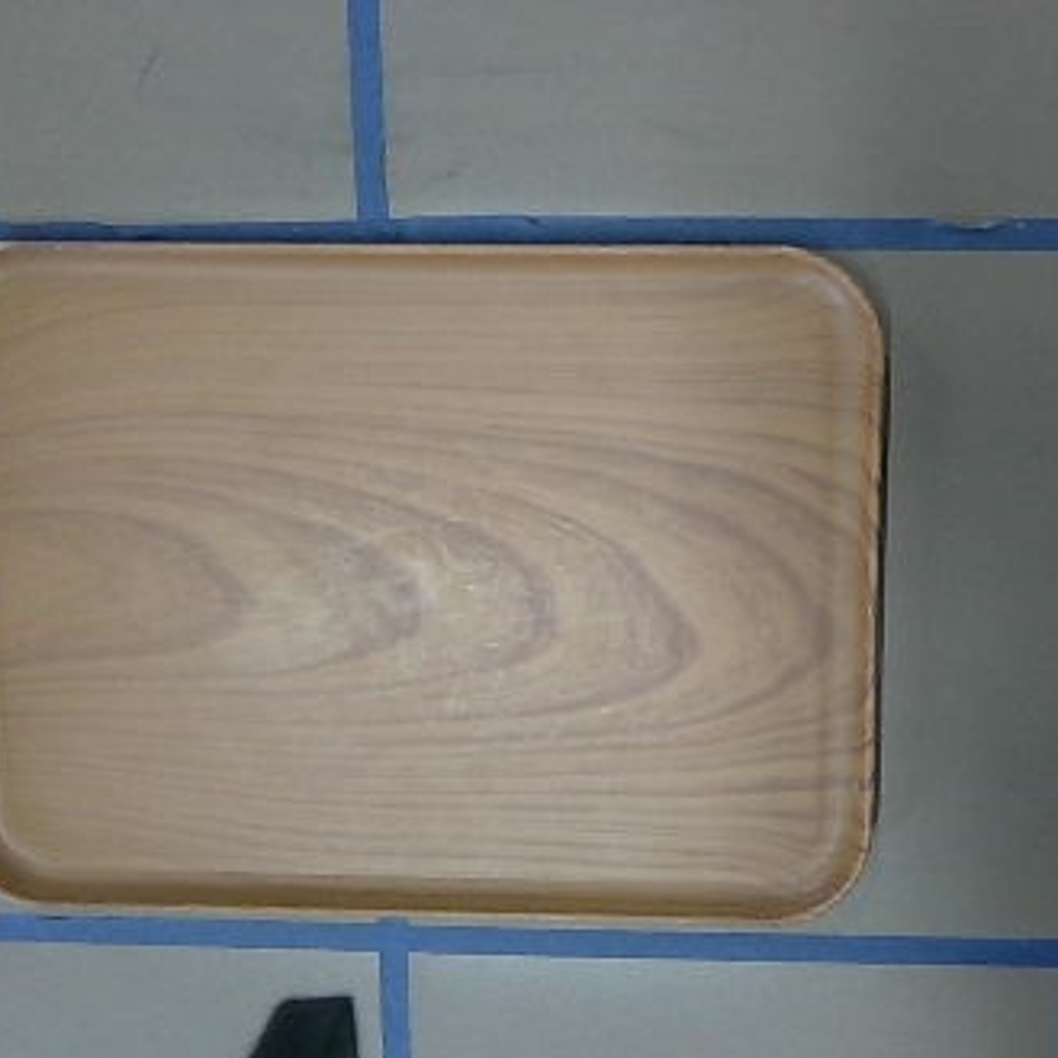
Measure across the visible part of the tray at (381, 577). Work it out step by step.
Physical size ≈ 22.3 cm
Edges: (398, 909), (402, 250)
Apparent size = √((402 − 398)² + (909 − 250)²) = 659 px
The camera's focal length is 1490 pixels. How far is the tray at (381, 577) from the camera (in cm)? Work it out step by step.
Distance from the camera = focal length × physical size ÷ apparent size = 1490 × 22.3 ÷ 659 = 50.4 cm
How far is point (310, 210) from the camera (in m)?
0.48
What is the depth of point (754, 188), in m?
0.47
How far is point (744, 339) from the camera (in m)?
0.47
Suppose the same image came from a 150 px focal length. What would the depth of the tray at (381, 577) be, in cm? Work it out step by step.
Distance from the camera = focal length × physical size ÷ apparent size = 150 × 22.3 ÷ 659 = 5.1 cm
